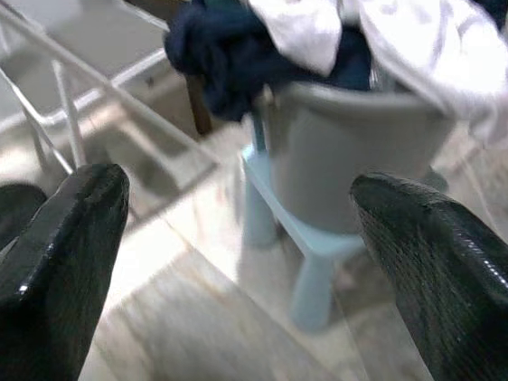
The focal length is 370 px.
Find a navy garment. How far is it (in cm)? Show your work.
Position in the image: (225, 45)
Opposite edges: (165, 48), (368, 90)
Size in the image = √((368 − 165)² + (90 − 48)²) = 207 px
Actual size ≈ 26.2 cm
Depth = focal length × actual size / size in the image = 370 × 26.2 / 207 = 46.8 cm
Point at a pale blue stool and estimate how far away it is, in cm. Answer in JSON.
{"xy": [324, 249], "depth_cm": 64.5}
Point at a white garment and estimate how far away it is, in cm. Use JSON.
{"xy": [428, 34], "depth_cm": 37.2}
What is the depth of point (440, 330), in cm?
6.9
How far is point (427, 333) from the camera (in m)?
0.07
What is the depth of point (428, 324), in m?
0.07
